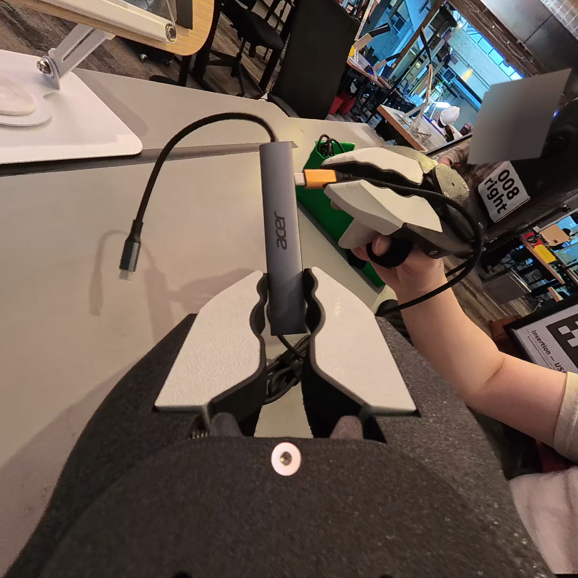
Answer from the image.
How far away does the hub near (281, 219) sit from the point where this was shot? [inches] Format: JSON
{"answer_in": 5.7}
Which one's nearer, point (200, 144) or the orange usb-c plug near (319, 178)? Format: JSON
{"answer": "orange usb-c plug near (319, 178)"}
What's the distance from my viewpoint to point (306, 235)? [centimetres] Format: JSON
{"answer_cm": 43.7}
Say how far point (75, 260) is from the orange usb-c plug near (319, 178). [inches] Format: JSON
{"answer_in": 8.5}
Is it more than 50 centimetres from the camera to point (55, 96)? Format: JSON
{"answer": false}
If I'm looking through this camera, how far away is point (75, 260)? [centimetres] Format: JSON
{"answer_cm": 20.9}
